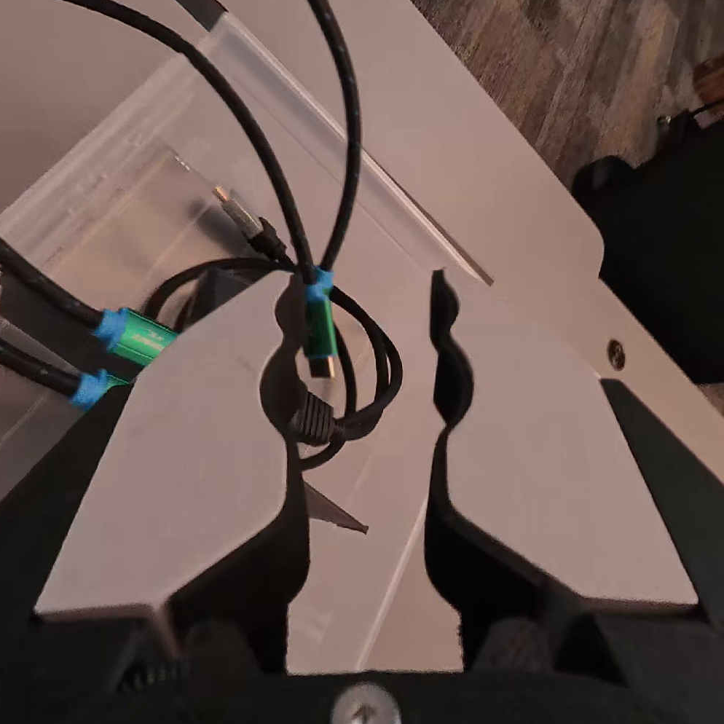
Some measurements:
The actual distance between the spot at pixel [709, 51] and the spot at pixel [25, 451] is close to 338.9 centimetres.
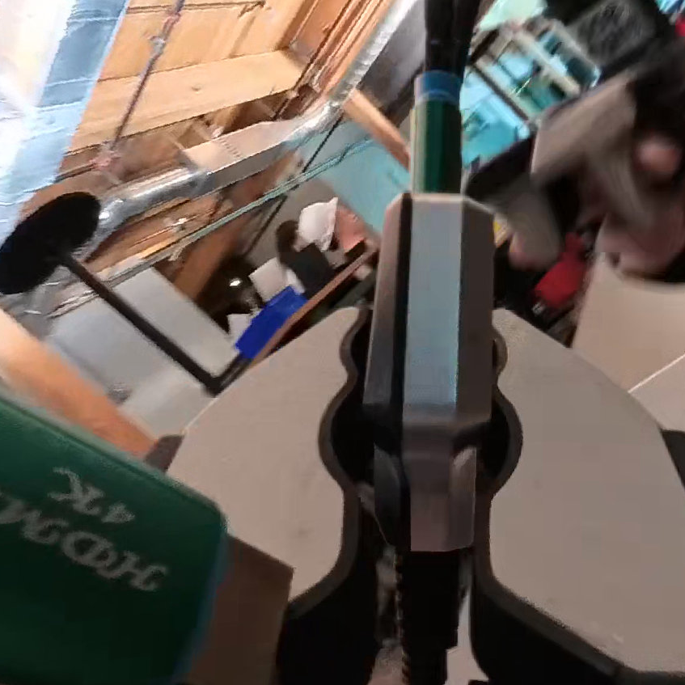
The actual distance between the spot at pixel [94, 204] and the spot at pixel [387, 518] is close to 226.1 centimetres.
